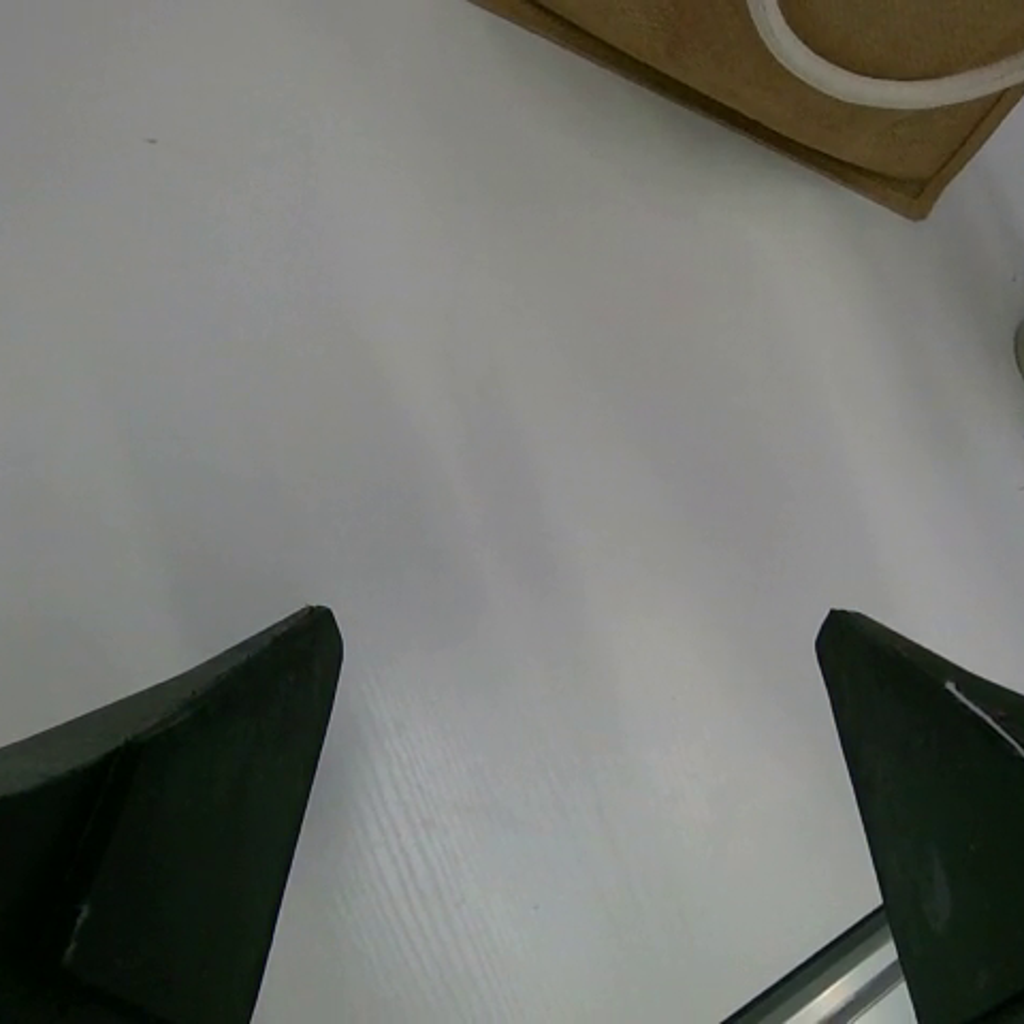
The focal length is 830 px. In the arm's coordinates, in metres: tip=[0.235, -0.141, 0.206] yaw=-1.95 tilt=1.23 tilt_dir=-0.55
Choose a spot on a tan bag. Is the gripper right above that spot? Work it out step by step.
Tan bag: at (967, 86)
Going straight down, the gripper lands at: (371, 715)
Offset right in the image ~ 0.220 m
Offset up in the image ~ 0.285 m
Image right, in the arm's axes = (cos(yaw), sin(yaw)) = (cos(-1.95), sin(-1.95)) = (-0.370, -0.929)
Image up, in the arm's axes = (-sin(yaw), cos(yaw)) = (0.929, -0.370)
Move = offset right * image right + offset up * image up = 0.220 * (-0.370, -0.929) + 0.285 * (0.929, -0.370) = (0.183, -0.310) m
Target = tip + move = (0.235, -0.141) + (0.183, -0.310) = (0.418, -0.451) m
Length of the move = sqrt(0.183**2 + (-0.310)**2) = 0.360 m
Lined up (within 0.02 m)? 0.360 >= 0.02, so no
